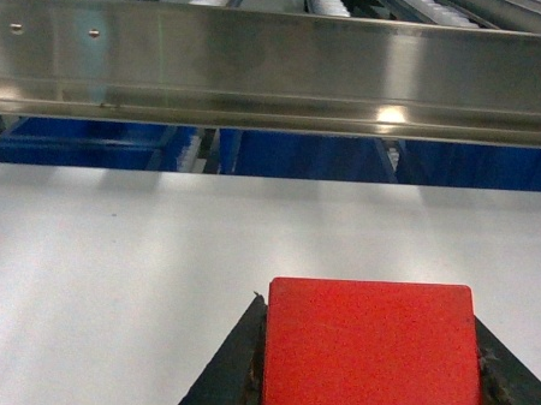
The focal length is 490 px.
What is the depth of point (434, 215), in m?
0.488
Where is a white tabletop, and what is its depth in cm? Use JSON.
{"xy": [76, 304], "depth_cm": 36.3}
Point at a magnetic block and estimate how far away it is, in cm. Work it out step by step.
Position in the image: (369, 381)
Endpoints: (263, 380), (480, 380)
Apparent size = 480 − 263 = 217 px
Actual size ≈ 3.4 cm
Distance from the camera = focal length × actual size / apparent size = 490 × 3.4 / 217 = 7.7 cm
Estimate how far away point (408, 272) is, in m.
0.425
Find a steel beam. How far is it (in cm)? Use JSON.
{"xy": [303, 69], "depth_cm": 39.7}
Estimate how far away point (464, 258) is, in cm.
44.5
